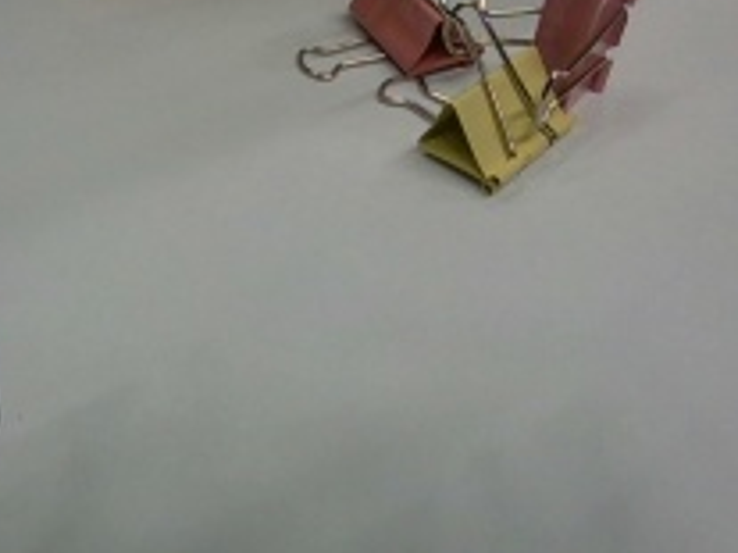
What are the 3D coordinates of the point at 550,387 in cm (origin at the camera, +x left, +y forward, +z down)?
(-4.0, 17.8, 2.5)

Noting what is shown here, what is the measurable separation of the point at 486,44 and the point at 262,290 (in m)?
0.134

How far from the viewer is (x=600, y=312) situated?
194 mm

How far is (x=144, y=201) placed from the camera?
0.203 metres

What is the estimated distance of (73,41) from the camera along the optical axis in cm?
25.0

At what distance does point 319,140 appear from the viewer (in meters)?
0.228

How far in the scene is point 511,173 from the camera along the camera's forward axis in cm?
21.9

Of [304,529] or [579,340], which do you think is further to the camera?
[579,340]

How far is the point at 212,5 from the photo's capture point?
272 mm

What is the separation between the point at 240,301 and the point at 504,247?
0.230 ft

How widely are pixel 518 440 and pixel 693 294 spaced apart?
0.219ft

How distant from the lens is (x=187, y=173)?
8.38 inches

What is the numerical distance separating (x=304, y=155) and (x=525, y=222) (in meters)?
0.065

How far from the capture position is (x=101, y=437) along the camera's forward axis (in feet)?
0.516

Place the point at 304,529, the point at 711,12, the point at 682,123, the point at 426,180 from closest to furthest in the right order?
the point at 304,529 < the point at 426,180 < the point at 682,123 < the point at 711,12

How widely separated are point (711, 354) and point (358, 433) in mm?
87

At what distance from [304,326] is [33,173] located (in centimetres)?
9.1

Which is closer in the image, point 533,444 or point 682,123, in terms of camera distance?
point 533,444

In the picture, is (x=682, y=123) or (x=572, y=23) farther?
(x=682, y=123)

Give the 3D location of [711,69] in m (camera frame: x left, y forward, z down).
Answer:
(-0.115, 0.271, -0.070)

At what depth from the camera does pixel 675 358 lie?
0.613 ft

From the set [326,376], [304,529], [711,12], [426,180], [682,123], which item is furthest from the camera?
[711,12]

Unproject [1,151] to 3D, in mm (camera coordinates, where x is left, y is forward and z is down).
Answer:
(105, 211, -36)
